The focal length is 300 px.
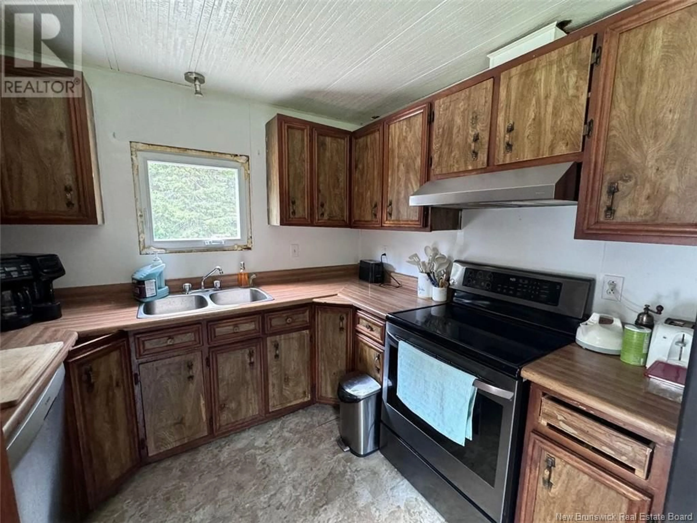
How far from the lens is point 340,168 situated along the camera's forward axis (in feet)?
8.20

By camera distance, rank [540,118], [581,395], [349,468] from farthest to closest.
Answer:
[349,468], [540,118], [581,395]

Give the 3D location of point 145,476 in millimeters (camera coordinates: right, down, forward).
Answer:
(-1151, 1220, 1700)

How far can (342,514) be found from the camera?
4.97 feet

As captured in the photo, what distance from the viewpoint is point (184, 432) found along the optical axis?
183cm

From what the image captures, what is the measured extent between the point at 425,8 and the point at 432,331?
58.2 inches

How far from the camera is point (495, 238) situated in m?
1.90

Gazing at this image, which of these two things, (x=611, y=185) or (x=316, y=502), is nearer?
(x=611, y=185)

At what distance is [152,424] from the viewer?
1737 mm

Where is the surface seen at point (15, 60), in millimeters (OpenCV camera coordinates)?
(-1663, -1002, 1496)

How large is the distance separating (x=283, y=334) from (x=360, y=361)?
57 centimetres

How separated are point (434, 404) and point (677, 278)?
44.9 inches

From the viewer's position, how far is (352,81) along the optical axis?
2041mm

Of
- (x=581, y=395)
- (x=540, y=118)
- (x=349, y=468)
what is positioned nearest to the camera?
(x=581, y=395)

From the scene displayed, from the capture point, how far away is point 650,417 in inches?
33.9

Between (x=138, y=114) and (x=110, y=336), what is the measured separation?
1469mm

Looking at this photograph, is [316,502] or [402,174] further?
[402,174]

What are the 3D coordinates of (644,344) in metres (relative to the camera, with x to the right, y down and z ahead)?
(1.13, 0.32, 1.15)

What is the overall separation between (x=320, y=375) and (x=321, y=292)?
622 millimetres

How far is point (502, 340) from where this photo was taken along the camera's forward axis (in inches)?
55.9

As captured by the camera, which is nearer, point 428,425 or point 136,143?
point 428,425

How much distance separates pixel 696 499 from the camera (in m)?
0.65

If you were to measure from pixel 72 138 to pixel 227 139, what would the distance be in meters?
0.94
